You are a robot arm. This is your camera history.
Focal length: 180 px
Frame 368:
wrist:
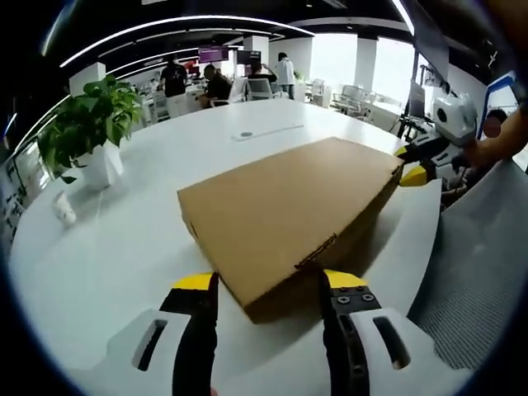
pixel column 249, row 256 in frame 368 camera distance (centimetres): 10.3
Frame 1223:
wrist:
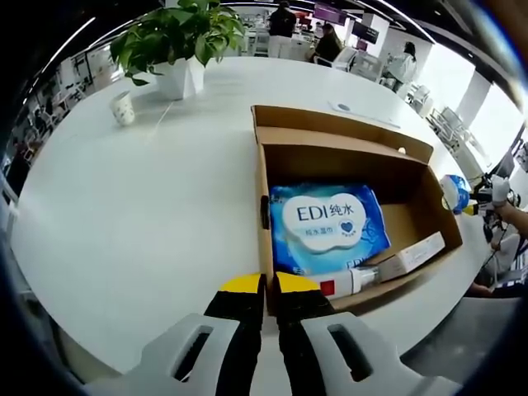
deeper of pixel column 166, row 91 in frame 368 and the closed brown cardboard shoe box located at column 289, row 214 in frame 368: pixel column 166, row 91 in frame 368
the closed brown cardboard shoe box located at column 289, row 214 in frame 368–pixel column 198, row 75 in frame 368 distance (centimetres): 716.3
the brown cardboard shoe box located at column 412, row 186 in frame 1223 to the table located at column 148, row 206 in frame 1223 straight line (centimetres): 44.5
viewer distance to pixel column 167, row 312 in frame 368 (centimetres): 5.7
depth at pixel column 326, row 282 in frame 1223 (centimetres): 14.2
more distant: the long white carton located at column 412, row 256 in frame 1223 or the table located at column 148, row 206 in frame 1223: table
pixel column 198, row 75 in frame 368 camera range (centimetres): 496.3
